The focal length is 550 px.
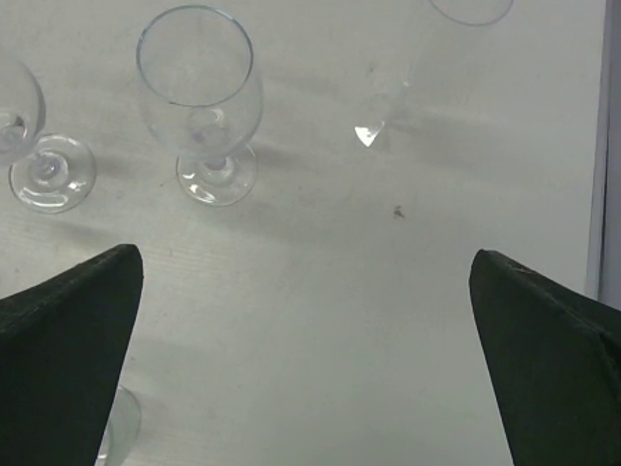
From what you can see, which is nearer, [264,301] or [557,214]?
[264,301]

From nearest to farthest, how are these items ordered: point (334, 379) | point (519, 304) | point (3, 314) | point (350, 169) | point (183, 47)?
1. point (3, 314)
2. point (519, 304)
3. point (183, 47)
4. point (334, 379)
5. point (350, 169)

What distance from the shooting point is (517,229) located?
496 mm

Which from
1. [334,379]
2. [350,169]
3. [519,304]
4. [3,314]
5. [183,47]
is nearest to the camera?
[3,314]

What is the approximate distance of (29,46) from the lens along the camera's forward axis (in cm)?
47.4

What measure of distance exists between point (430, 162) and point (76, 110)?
31.8cm

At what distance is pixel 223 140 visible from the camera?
0.320 meters

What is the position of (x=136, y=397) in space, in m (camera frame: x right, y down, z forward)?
(-0.135, 0.127, 0.434)

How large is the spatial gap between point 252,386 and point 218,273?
94 mm

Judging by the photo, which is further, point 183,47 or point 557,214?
point 557,214

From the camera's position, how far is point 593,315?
3.77 inches

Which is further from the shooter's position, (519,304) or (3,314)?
(519,304)

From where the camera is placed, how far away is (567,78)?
0.532m

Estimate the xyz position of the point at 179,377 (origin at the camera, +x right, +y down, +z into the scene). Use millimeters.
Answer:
(-103, 114, 440)

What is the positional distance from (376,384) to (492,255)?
0.342 m

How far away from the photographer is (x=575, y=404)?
0.093 meters

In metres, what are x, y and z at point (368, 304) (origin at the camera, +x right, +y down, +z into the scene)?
(0.049, 0.060, 0.468)

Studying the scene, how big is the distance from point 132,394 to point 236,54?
28.2 centimetres

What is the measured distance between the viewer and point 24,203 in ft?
1.475

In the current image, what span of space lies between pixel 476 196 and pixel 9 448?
0.460m

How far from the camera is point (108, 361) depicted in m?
0.128

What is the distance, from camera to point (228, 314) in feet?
1.487

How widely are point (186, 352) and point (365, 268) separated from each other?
0.533 feet
